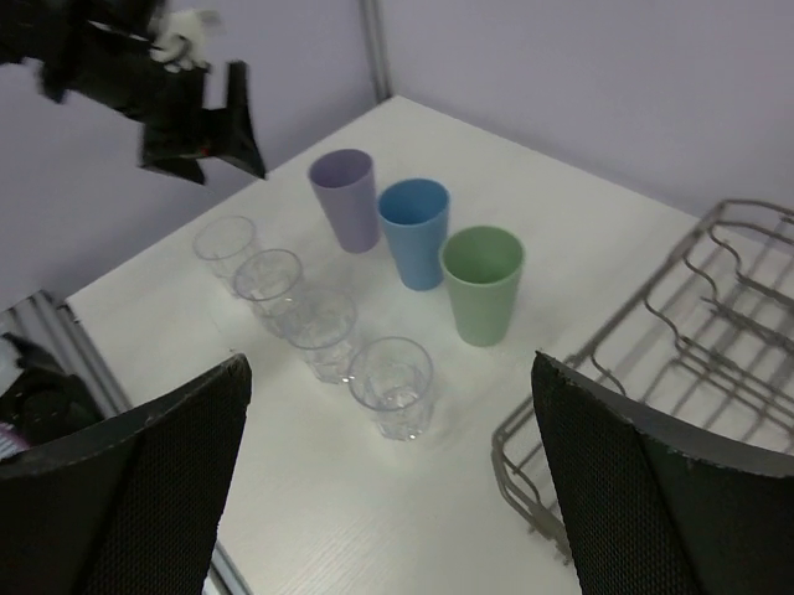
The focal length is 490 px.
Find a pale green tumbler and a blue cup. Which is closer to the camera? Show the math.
Pale green tumbler: pixel (480, 257), depth ≈ 54.6 cm
Blue cup: pixel (414, 205), depth ≈ 60.9 cm
Comparison: 54.6 < 60.9
Closer: pale green tumbler
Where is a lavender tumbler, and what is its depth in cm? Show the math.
Position in the image: (343, 174)
Endpoints: (339, 151), (348, 252)
Span in the image = sqrt((348 - 339)^2 + (252 - 151)^2) = 101 px
Actual span ≈ 14.0 cm
Depth = focal length * actual span / span in the image = 490 * 14.0 / 101 = 67.9 cm
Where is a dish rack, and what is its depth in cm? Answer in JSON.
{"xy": [699, 346], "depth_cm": 52.8}
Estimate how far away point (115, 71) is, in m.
0.391
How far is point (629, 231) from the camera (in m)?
0.658
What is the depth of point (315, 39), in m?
0.855
